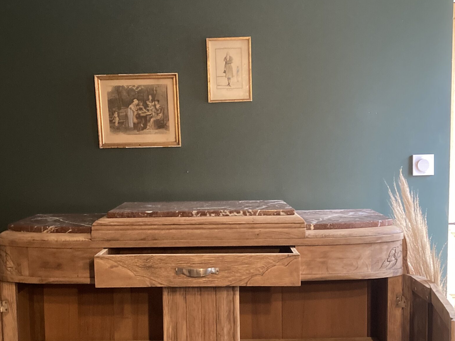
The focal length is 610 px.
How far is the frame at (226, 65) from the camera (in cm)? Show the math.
Opposite edges: (229, 37), (229, 102)
True size ≈ 24.9 cm
Size in pixels = 102 - 37 = 65 px
Distance = focal length · true size / size in pixels = 610 · 24.9 / 65 = 233.7 cm
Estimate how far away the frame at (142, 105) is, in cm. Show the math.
Opposite edges: (96, 109), (179, 109)
True size ≈ 32.1 cm
Size in pixels = 179 - 96 = 83 px
Distance = focal length · true size / size in pixels = 610 · 32.1 / 83 = 235.9 cm
